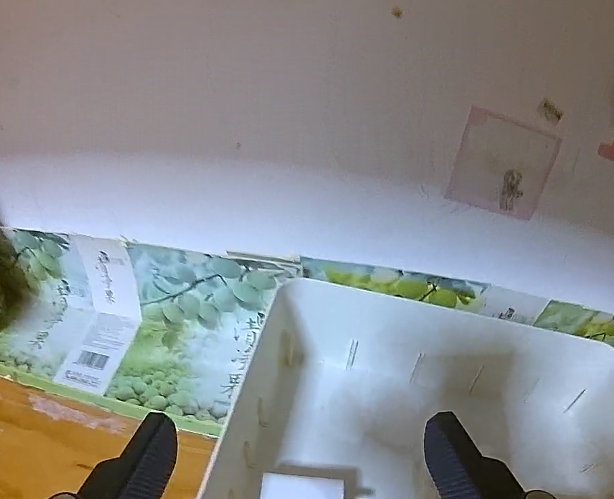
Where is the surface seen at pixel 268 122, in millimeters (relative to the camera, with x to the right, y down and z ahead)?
(-25, -85, 265)

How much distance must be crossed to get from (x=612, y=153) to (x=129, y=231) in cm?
38.0

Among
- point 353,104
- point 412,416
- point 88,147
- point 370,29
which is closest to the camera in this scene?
point 370,29

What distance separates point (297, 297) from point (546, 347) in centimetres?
21.4

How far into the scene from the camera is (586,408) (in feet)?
0.987

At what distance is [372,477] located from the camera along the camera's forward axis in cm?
27.1

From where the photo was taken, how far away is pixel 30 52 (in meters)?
0.241

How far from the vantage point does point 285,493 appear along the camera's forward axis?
0.228 m

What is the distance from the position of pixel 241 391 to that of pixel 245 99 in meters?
0.184

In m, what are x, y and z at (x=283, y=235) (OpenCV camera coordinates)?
(-0.017, -0.010, 0.311)

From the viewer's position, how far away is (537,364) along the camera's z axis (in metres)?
0.311

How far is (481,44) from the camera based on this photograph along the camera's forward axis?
21.7 cm

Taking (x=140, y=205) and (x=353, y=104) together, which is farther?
(x=140, y=205)

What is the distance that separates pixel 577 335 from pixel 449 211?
0.598ft

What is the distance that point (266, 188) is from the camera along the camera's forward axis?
0.955ft

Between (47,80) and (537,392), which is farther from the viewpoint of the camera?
(537,392)

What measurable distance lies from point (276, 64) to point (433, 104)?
0.100m

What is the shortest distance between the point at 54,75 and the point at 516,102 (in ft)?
1.060

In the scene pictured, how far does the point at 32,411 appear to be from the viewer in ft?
0.922

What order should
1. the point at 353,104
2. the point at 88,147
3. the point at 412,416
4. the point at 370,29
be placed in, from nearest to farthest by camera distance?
the point at 370,29 < the point at 353,104 < the point at 88,147 < the point at 412,416

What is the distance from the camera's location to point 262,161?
0.923ft

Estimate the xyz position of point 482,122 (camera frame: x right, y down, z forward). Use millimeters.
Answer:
(113, -85, 245)

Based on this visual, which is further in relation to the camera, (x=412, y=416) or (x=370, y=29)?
(x=412, y=416)
